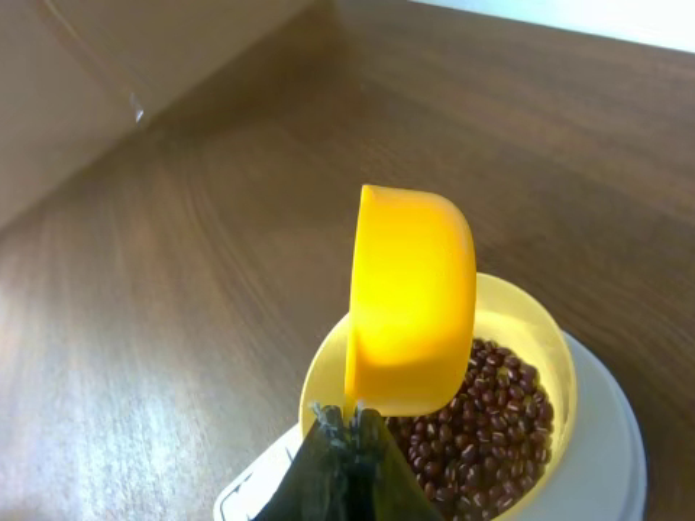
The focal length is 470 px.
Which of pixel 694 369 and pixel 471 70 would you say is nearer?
pixel 694 369

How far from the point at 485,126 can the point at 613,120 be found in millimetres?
104

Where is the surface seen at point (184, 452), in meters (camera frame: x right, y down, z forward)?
(-0.117, 0.138, 0.339)

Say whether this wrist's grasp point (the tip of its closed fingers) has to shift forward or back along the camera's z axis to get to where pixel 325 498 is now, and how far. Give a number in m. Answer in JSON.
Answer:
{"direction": "back", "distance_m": 0.034}

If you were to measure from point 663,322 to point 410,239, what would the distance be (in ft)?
0.70

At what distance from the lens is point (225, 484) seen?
308 millimetres

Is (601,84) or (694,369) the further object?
(601,84)

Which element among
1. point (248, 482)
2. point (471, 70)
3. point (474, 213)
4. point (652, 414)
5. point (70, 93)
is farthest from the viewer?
point (70, 93)

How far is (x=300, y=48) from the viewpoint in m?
0.74

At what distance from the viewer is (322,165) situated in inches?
19.63

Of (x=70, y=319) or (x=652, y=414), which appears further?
(x=70, y=319)

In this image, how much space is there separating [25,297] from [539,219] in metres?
0.62

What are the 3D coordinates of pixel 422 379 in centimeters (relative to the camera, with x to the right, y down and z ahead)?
(1.8, 2.8, 11.1)

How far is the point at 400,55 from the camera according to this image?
22.83 inches

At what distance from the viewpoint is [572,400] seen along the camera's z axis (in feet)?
0.55

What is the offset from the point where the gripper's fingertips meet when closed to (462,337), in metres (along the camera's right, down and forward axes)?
(0.026, -0.016, 0.018)

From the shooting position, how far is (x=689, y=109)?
0.34 metres

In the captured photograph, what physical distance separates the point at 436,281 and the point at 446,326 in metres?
0.01

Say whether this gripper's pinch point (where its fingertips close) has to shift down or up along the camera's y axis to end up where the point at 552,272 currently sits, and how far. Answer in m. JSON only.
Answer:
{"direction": "up", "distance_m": 0.027}

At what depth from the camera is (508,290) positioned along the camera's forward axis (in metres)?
0.21

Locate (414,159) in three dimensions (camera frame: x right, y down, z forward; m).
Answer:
(0.063, -0.094, 0.438)

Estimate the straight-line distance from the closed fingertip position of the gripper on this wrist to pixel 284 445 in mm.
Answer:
206

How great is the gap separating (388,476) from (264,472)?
0.791ft

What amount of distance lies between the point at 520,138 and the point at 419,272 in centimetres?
32.8

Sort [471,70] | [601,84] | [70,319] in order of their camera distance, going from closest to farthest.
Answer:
[601,84] → [471,70] → [70,319]

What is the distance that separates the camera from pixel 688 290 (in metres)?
0.26

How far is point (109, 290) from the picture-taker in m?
0.53
